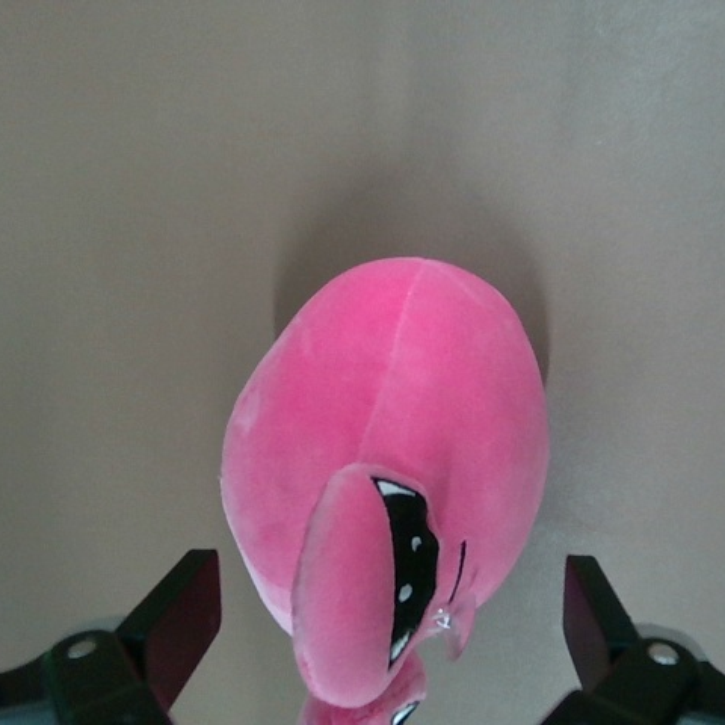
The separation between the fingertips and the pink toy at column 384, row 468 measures 3 cm.
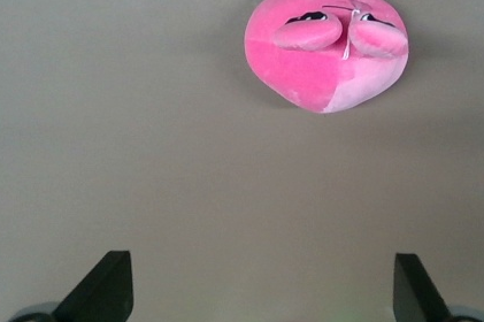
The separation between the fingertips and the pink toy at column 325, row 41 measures 26 cm.
